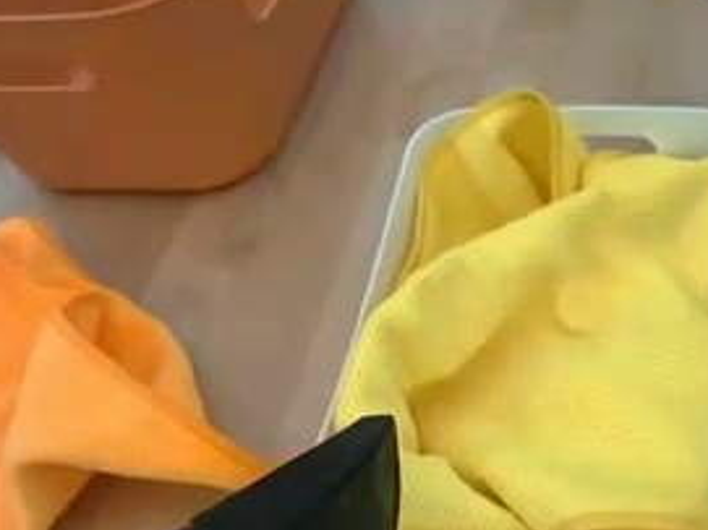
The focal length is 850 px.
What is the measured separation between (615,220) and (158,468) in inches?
7.28

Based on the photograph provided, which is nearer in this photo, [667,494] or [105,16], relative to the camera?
[667,494]

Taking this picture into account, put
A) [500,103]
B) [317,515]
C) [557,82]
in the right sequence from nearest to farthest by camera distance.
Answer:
[317,515] < [500,103] < [557,82]

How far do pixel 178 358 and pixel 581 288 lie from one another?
18.3cm

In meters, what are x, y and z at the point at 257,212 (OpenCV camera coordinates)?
(-0.047, -0.026, 0.462)

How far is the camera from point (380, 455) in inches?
3.85

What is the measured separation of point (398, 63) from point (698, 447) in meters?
0.35

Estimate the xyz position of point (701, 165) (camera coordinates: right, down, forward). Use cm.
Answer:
(12.6, -3.7, 29.4)

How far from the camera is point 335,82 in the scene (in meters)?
0.53

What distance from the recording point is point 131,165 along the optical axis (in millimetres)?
468

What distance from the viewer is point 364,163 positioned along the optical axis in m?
0.47

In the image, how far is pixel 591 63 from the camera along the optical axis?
0.48 meters

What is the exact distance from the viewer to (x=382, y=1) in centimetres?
57.7

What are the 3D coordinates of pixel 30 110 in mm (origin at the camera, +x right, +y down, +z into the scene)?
(-149, -72, 446)

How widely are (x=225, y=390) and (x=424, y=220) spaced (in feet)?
0.40

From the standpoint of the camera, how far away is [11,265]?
16.51 inches

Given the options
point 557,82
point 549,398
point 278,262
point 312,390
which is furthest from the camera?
point 557,82

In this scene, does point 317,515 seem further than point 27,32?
No

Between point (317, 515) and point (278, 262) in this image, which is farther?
point (278, 262)

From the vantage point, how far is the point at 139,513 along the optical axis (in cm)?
35.4

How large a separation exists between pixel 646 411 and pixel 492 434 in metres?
0.05

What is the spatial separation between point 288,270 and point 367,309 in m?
0.14

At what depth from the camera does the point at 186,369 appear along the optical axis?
377 mm
